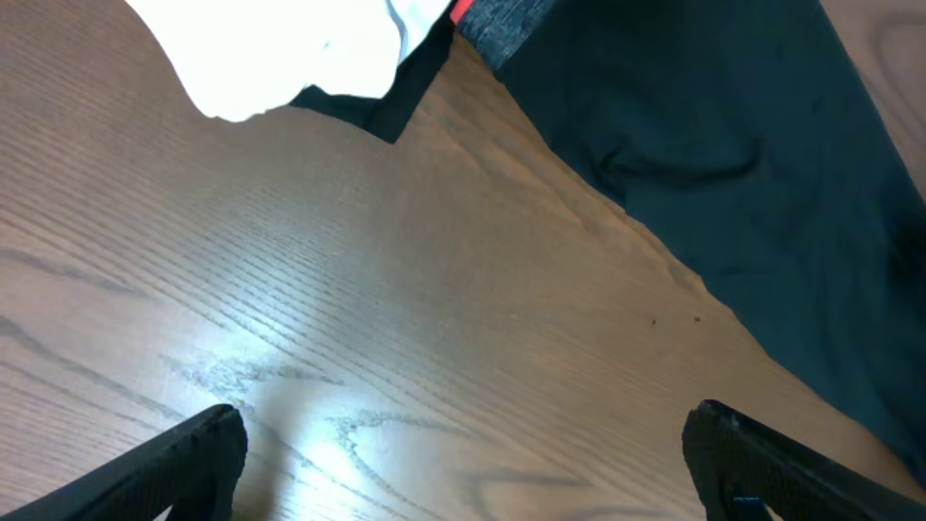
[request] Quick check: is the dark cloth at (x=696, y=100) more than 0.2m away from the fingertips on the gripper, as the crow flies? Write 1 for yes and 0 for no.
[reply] 1
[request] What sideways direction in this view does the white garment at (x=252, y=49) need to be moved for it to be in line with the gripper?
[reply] Right.
